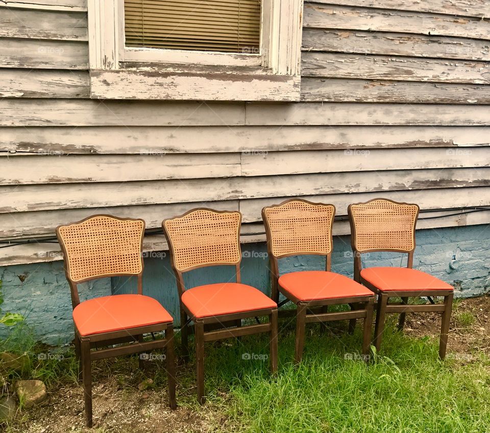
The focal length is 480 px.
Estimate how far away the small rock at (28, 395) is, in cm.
285.4
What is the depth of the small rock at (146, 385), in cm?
303.9
